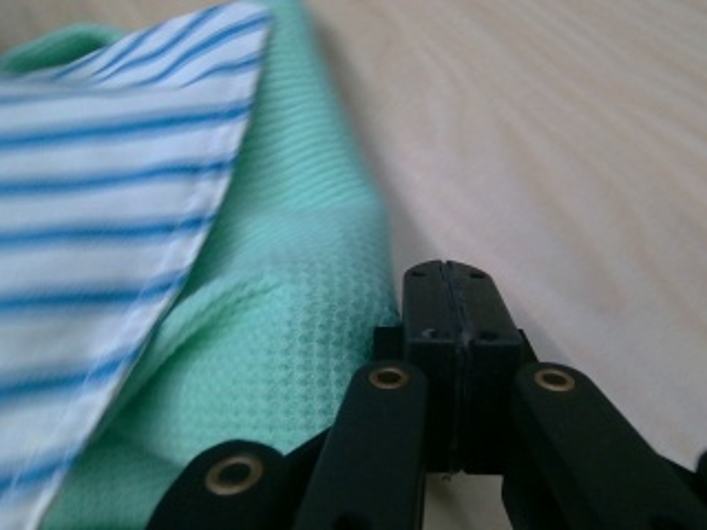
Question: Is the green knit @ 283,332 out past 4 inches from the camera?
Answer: no

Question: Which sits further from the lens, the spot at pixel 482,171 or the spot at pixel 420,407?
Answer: spot at pixel 482,171

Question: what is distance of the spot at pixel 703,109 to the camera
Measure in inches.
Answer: 5.4

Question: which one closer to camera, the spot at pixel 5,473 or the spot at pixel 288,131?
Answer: spot at pixel 5,473

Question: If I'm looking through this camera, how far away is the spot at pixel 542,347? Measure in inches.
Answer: 4.5

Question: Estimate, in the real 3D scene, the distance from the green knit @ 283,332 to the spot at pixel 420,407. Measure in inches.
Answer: 1.4

